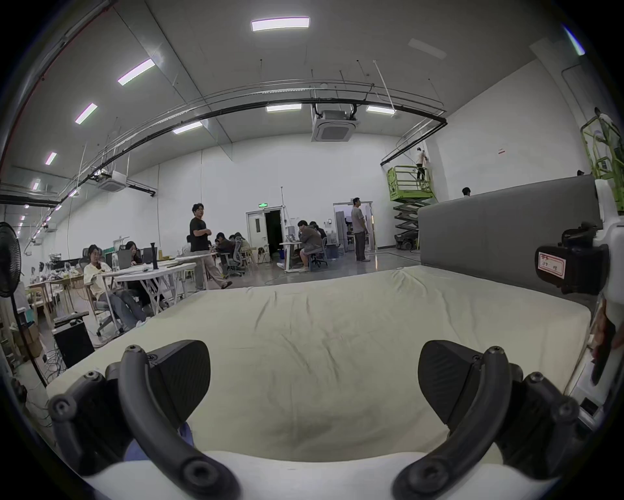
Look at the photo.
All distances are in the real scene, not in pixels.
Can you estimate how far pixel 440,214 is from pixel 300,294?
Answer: Straight line: 116.5cm.
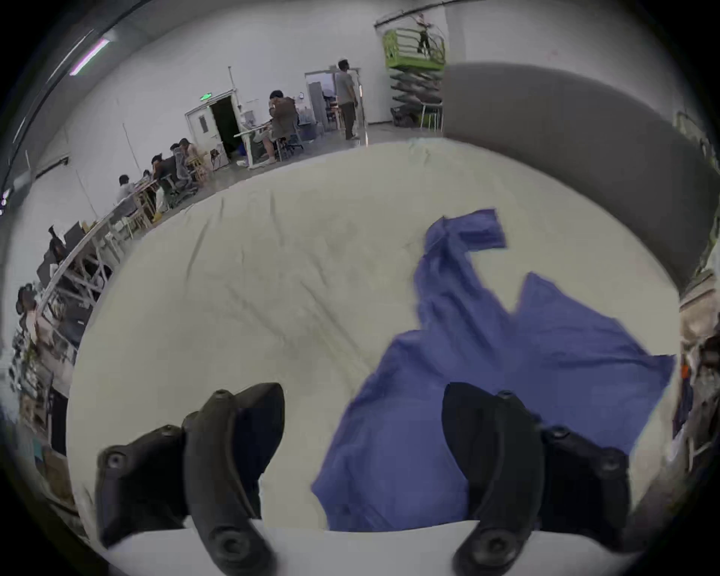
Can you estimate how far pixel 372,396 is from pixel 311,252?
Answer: Straight line: 25.9cm.
